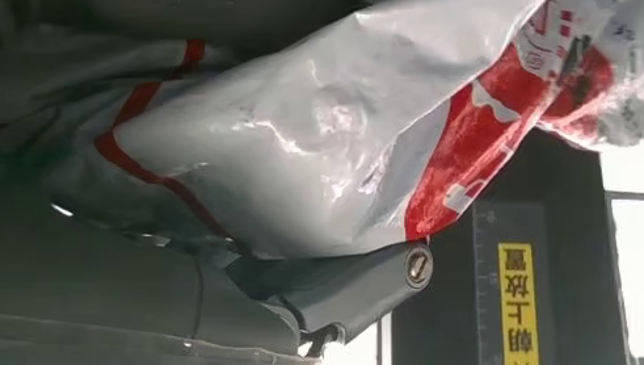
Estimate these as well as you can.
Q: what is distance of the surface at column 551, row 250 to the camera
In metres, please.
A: About 0.323 metres.
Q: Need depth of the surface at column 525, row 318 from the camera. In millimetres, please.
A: Roughly 312 millimetres from the viewpoint.
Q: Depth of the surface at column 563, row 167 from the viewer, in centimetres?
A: 33.7 centimetres.
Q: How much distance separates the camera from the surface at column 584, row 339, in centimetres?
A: Depth: 30.9 centimetres.
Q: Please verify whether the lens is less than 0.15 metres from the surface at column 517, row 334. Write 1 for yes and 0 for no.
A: 0
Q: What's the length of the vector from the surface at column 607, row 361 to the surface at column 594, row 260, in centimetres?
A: Around 5.6 centimetres.
